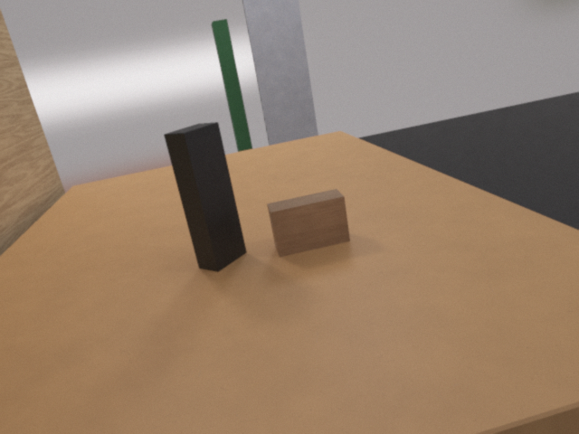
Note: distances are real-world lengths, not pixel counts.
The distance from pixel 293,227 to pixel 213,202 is 10.2 cm.
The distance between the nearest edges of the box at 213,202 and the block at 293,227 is 3.8 cm.
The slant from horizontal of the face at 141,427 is 0 degrees.
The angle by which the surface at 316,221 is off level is 90 degrees.
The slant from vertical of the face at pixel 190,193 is 0 degrees.
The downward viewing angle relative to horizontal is 20 degrees.
